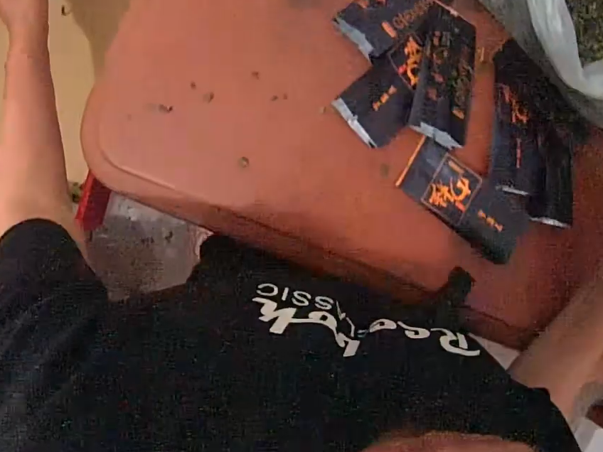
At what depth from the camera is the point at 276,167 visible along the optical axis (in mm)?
380

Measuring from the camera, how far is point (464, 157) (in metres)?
0.385

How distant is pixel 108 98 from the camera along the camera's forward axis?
0.368 metres

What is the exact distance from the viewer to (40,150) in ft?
1.175

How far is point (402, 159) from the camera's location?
1.263ft
